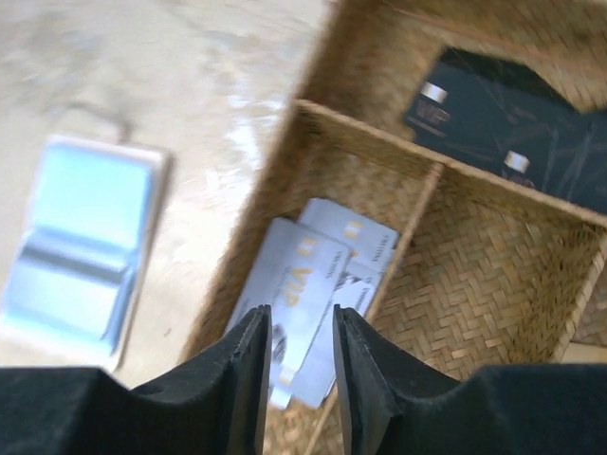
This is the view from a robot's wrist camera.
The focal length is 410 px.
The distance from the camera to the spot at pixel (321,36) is 22.1 centimeters.
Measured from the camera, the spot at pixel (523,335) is 23.5 centimeters away.
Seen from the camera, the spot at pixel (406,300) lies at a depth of 25.8 centimeters.
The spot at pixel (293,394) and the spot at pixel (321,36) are 21.2 centimeters apart.
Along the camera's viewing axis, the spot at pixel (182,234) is 29.3 centimeters out.
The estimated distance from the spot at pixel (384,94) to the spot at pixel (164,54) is 16.8 centimeters.
